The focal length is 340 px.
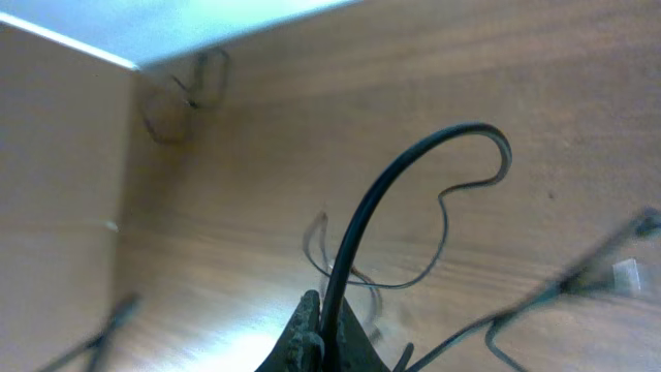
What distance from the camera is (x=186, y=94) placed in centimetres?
75.8

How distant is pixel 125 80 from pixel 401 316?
2.840ft

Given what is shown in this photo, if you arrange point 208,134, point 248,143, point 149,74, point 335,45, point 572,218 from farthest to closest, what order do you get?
point 149,74 > point 208,134 > point 248,143 > point 335,45 > point 572,218

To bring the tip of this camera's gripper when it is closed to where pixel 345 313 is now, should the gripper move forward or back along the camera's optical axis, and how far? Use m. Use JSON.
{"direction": "back", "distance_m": 0.018}

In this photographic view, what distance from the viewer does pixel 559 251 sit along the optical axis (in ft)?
1.200

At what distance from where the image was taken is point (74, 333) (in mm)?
792

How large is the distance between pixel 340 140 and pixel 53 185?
0.669m

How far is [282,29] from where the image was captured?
2.026 feet

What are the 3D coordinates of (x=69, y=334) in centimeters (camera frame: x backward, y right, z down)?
(-78.1, -60.7, 34.9)

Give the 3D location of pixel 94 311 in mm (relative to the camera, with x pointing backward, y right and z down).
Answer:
(-825, -579, 312)

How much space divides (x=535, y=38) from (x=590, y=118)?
4.51 inches

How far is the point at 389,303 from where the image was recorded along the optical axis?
463 mm

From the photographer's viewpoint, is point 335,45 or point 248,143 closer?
point 335,45

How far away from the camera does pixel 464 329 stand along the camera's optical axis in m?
0.410

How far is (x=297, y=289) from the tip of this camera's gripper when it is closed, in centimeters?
47.4

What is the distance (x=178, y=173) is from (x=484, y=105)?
2.057 ft

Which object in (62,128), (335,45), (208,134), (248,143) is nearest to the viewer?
(335,45)

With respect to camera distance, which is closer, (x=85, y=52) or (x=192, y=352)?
(x=192, y=352)

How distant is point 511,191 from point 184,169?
2.078 feet

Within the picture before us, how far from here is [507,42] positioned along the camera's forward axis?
16.24 inches

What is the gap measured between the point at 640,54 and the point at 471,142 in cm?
18.1

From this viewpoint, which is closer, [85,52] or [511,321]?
[511,321]

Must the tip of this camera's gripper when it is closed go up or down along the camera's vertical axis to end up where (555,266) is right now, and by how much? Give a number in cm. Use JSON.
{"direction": "down", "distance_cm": 5.4}

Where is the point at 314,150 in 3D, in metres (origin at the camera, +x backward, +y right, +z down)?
(-0.553, -0.022, -0.058)

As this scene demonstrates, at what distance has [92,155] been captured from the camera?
2.637 feet

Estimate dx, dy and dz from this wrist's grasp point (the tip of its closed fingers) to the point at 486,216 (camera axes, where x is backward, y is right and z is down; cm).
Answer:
(-31.3, 19.4, 0.3)

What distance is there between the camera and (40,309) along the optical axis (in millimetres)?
733
